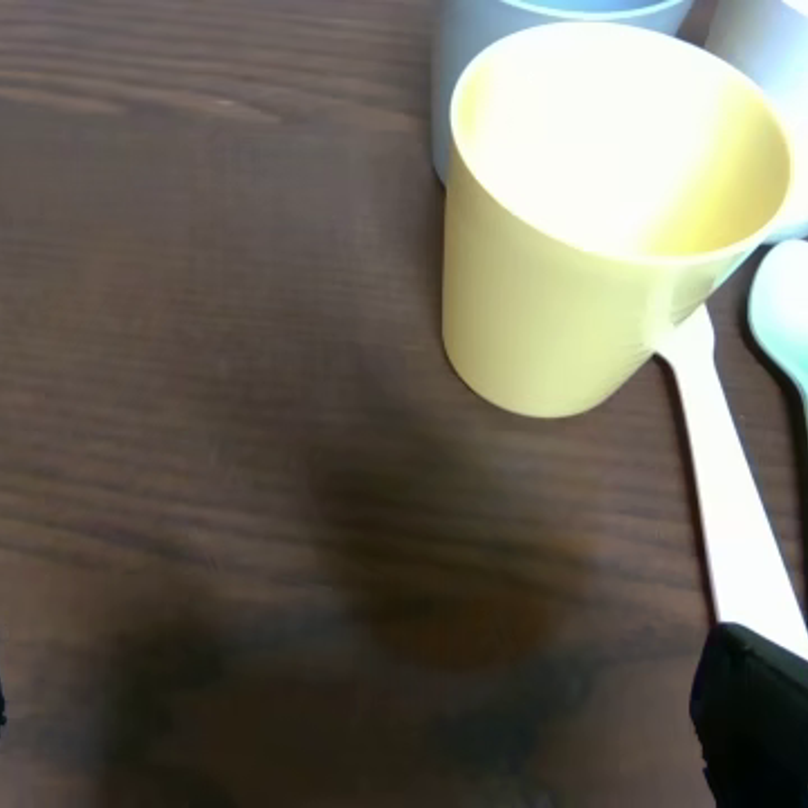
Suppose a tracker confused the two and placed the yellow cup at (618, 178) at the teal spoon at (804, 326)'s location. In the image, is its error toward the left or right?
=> Right
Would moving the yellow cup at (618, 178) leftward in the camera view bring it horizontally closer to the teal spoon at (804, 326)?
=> No
